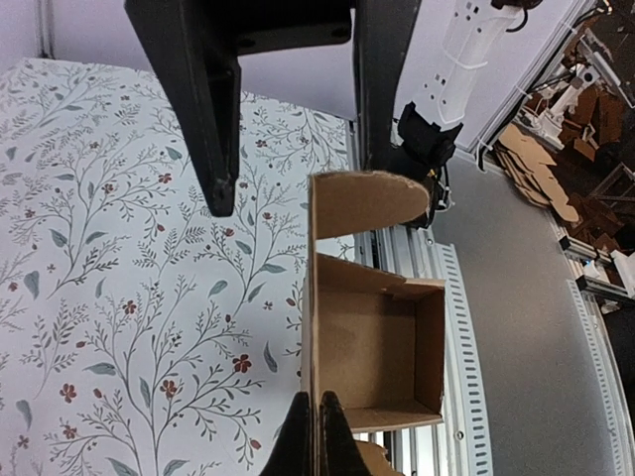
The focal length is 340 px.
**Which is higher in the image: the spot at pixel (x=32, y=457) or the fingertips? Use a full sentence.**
In the image, the fingertips appear higher than the spot at pixel (x=32, y=457).

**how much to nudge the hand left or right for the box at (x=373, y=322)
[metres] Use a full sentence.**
To line the gripper up with the box at (x=373, y=322), it needs to move 0.046 metres to the right.

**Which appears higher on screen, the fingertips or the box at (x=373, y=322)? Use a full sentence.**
In the image, the box at (x=373, y=322) appears higher than the fingertips.

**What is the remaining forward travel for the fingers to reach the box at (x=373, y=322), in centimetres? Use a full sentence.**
Looking down the gripper's axis, the fingertips are behind the box at (x=373, y=322) by 14.4 centimetres.

